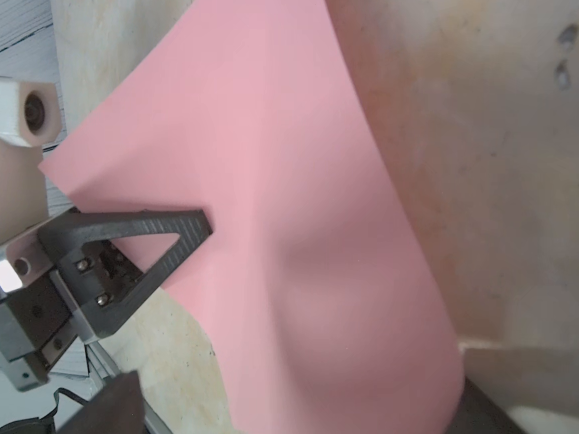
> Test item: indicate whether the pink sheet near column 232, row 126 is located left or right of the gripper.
Left.
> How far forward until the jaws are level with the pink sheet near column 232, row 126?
89 millimeters.
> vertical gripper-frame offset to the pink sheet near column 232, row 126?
41 millimeters up.
